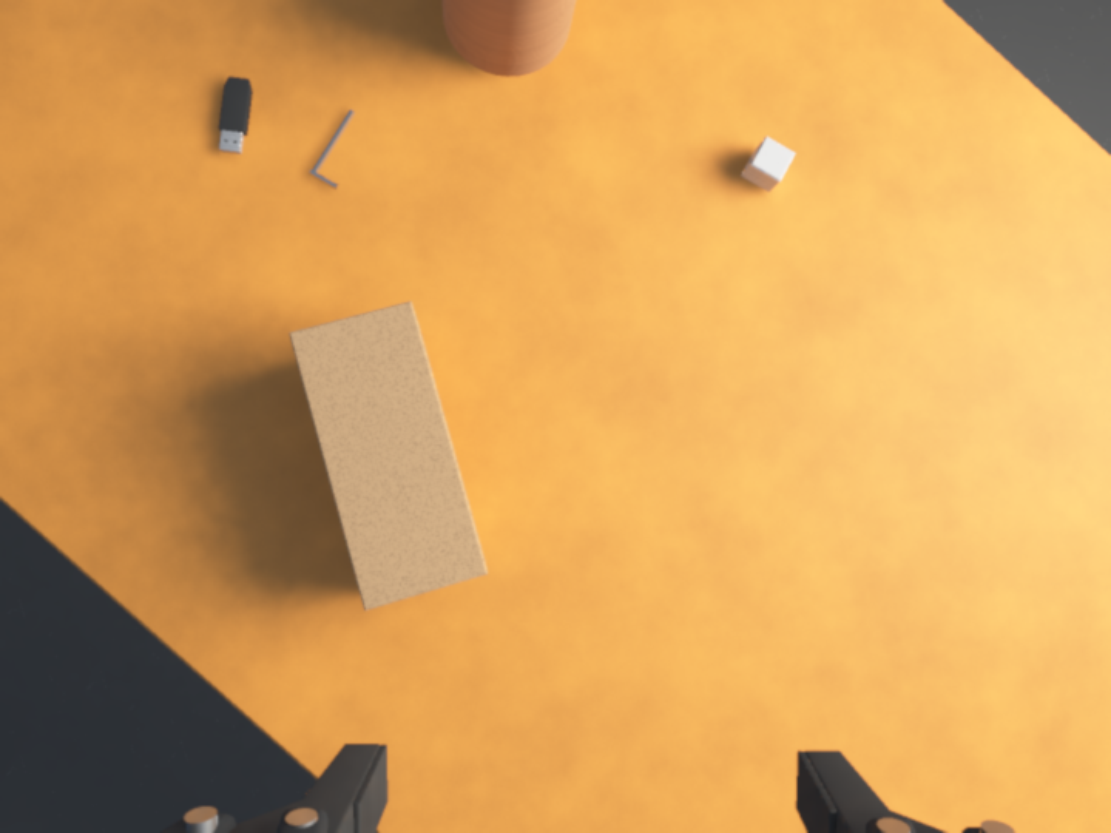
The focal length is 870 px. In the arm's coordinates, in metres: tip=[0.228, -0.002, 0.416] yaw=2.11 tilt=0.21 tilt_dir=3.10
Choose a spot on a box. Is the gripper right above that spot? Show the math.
Box: pixel (388, 454)
Where the gripper would land: (508, 576)
Gap right in the picture ≈ -0.065 m
Gap up in the picture ≈ 0.068 m
Picture right, in the arm's axes = (cos(yaw), sin(yaw)) = (cos(2.11), sin(2.11)) = (-0.513, 0.858)
Picture up, in the arm's axes = (-sin(yaw), cos(yaw)) = (-0.858, -0.513)
Move = gap right × picture right + gap up × picture up = -0.065 × (-0.513, 0.858) + 0.068 × (-0.858, -0.513) = (-0.025, -0.091) m
New position = tip + move = (0.228, -0.002) + (-0.025, -0.091) = (0.203, -0.093) m
Distance to move = √((-0.025)² + (-0.091)²) = 0.094 m
Lined up (within 0.02 m)? 0.094 ≥ 0.02, so no
